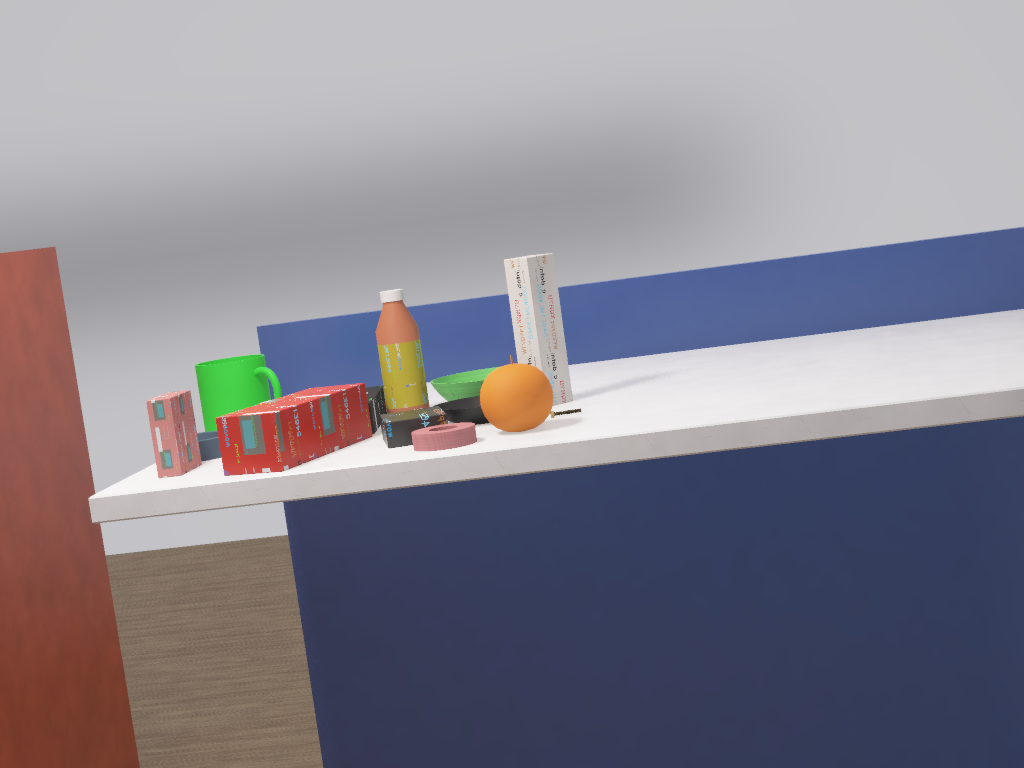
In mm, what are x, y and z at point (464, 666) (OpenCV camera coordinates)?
(-73, 432, 2762)

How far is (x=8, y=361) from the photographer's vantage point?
255.8 cm

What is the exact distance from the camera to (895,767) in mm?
2699

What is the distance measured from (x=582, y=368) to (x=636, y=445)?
28.97 inches

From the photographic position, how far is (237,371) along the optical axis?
90.39 inches

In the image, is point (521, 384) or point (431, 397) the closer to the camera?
point (521, 384)

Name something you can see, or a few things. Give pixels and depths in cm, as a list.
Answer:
- mug (233, 386): 229.6 cm

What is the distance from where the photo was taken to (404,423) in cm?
201.8

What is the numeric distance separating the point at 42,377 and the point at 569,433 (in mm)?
1053

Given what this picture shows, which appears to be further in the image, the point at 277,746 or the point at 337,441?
the point at 277,746

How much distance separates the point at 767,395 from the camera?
6.660ft

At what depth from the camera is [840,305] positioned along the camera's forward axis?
2.627 m

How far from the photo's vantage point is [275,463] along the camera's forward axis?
195.1 centimetres

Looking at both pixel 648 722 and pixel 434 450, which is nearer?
pixel 434 450

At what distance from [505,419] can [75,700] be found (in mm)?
1012

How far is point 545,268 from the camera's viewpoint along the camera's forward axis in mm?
2200

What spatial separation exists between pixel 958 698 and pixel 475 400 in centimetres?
95.8

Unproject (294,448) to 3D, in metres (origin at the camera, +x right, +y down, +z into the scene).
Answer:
(-0.238, 0.070, 1.975)
